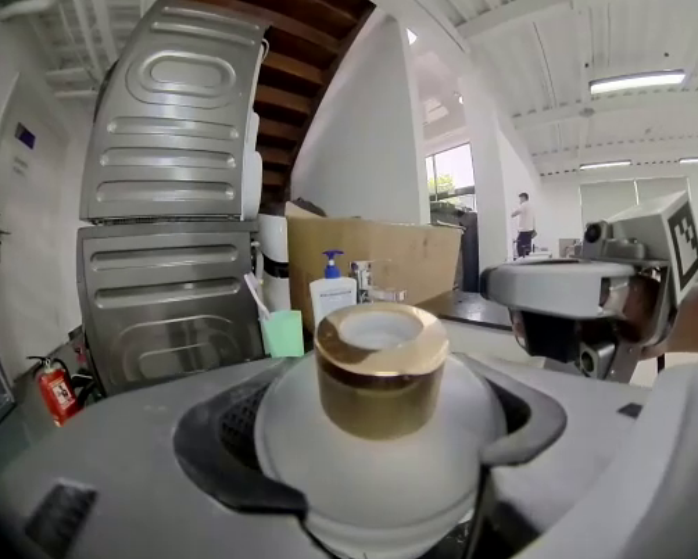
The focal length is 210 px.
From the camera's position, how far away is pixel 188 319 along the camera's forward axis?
53.3cm

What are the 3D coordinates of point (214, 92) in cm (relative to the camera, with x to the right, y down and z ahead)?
(-45.0, -56.4, 45.1)

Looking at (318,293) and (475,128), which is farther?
(475,128)

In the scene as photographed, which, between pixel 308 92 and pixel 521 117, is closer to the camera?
pixel 308 92

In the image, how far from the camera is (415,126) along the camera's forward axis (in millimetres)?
944

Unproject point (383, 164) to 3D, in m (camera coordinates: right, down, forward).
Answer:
(0.203, -0.707, 1.146)

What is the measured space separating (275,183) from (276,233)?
47.30 inches

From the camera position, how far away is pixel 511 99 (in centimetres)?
168.8

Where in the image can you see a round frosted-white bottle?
[383, 451]

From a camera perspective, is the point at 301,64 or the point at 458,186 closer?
the point at 301,64

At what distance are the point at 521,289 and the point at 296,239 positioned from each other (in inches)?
31.14

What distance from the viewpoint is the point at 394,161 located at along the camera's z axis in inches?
42.55

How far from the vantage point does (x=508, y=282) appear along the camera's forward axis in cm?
10.8

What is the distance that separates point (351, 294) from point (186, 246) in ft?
1.573

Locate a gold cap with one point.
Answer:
(380,366)

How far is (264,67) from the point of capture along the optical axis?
40.96 inches

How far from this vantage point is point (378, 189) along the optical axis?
1222 mm

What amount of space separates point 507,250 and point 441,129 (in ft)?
9.680

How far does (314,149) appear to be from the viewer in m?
1.729
